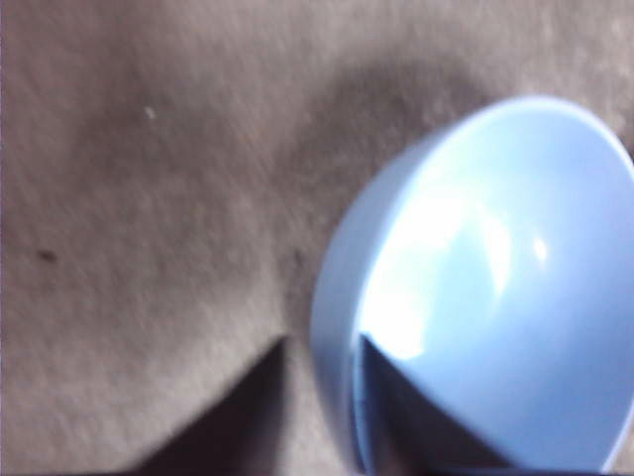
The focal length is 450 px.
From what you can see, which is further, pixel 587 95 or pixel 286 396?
pixel 587 95

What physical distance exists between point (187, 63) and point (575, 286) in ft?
0.52

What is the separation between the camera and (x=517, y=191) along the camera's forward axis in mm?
162

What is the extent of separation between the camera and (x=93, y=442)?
13.0 centimetres

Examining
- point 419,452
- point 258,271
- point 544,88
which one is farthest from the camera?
point 544,88

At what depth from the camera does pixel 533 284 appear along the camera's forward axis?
0.17 m

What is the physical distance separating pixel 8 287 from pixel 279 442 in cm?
8.1

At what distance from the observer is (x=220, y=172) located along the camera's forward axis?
0.14 meters

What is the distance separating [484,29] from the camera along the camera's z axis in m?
0.19

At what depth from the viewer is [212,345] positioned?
14.5 centimetres

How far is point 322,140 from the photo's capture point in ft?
0.52

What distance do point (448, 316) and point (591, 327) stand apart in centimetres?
5.4

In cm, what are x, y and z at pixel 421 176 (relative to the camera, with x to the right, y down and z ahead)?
(2.3, -1.5, 10.6)

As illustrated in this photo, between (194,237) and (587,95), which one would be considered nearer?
(194,237)

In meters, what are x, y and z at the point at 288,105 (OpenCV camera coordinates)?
(-0.012, -0.044, 0.150)

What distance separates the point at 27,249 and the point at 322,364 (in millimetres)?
83

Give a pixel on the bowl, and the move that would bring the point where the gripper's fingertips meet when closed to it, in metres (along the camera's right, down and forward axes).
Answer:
(494,277), offset (0.065, -0.015, 0.052)

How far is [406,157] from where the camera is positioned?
0.13 metres
